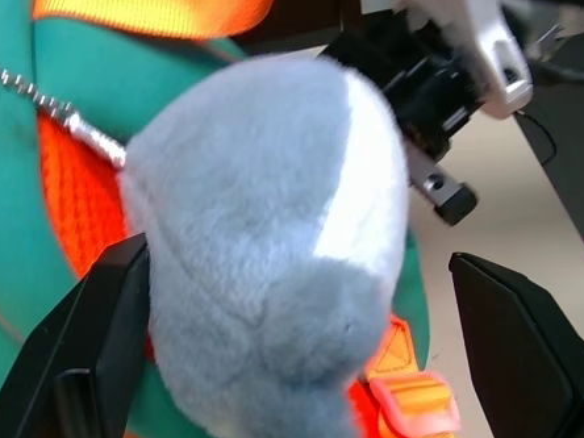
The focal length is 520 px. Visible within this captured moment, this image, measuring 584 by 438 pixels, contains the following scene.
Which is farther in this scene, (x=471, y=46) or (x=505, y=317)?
(x=471, y=46)

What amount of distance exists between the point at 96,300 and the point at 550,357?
7.6 centimetres

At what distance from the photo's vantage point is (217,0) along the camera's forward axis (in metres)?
0.145

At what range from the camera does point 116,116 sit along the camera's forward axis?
0.135m

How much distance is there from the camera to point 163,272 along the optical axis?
0.112 meters

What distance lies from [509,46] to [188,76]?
0.108 m

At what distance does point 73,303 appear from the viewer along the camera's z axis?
8.7cm

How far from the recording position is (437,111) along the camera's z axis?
0.632ft

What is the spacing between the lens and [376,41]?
19.9 centimetres

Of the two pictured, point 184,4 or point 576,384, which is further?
point 184,4

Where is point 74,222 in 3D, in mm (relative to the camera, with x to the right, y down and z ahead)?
(-51, 1, 119)

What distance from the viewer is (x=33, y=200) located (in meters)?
0.114

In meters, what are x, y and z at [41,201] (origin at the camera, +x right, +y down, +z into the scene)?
(-0.057, -0.004, 0.115)

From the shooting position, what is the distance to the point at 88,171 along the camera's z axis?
0.127m

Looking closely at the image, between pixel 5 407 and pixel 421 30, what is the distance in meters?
0.177

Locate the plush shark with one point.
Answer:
[265,270]

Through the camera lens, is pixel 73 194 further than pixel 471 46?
No
